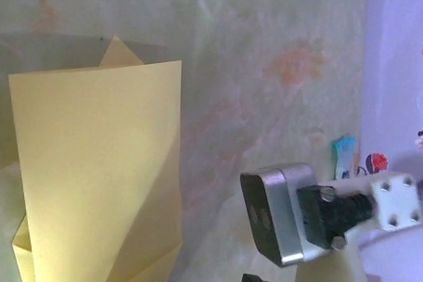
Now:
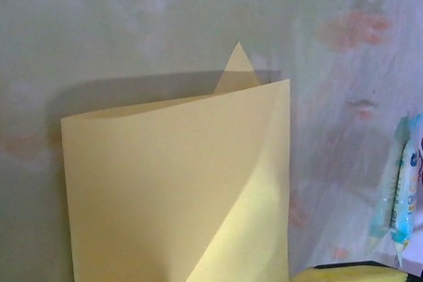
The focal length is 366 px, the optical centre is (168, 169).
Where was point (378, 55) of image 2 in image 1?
[277, 90]
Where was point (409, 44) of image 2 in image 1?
[321, 78]
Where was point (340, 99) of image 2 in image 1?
[232, 126]
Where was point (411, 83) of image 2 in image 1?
[333, 110]
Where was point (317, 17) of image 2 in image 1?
[190, 68]
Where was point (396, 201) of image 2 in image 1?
hidden
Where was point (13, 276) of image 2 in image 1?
out of view
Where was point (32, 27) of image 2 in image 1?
out of view
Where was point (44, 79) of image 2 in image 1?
out of view
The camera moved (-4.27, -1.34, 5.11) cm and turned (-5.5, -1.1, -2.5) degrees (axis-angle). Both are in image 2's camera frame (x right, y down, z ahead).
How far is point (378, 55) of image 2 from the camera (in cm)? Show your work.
Match in image 1: (277, 90)
Lens distortion: small
Without the rotation = (277, 90) rotated by (5.5, 1.1, 2.5) degrees = (292, 57)
Shift in x = 292 - 378 = -86 px
Pixels from centre = 292 - 168 = 124 px
Depth = (focal length * move right - pixels from centre * move ahead) / shift = (366 * (-4.27) - 124 * 5.11) / (-86) = (-1562.82 - 633.64) / (-86) = -2196.46 / (-86) = 25.5 cm
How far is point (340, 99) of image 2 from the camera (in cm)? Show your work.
Match in image 1: (232, 126)
Lens distortion: small
Without the rotation = (232, 126) rotated by (5.5, 1.1, 2.5) degrees = (243, 93)
Shift in x = 243 - 340 = -97 px
Pixels from centre = 243 - 168 = 75 px
Depth = (focal length * move right - pixels from centre * move ahead) / shift = (366 * (-4.27) - 75 * 5.11) / (-97) = (-1562.82 - 383.25) / (-97) = -1946.07 / (-97) = 20.1 cm
